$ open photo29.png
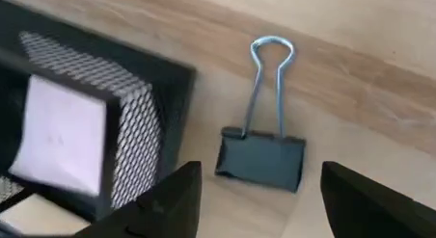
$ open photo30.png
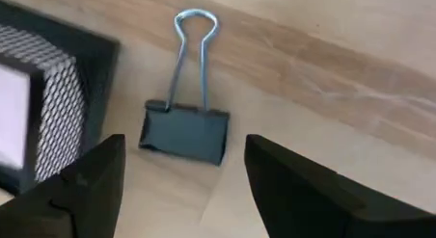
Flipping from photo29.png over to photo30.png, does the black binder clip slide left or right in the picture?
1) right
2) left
2) left
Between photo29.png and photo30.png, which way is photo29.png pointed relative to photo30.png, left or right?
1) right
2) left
2) left
